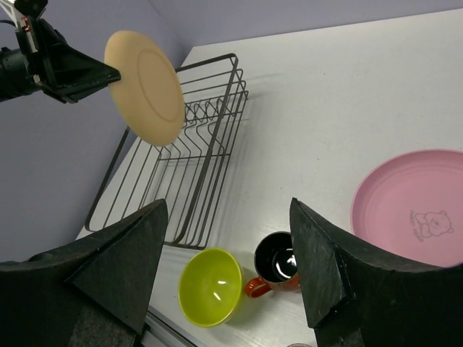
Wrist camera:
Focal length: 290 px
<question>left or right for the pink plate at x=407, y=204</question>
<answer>Right</answer>
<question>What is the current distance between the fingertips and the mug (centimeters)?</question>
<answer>30.7 cm</answer>
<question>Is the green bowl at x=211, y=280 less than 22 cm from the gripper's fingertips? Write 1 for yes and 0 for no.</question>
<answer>0</answer>
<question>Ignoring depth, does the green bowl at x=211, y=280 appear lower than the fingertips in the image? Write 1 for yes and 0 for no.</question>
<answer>1</answer>
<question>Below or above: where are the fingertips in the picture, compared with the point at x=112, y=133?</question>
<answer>Below</answer>
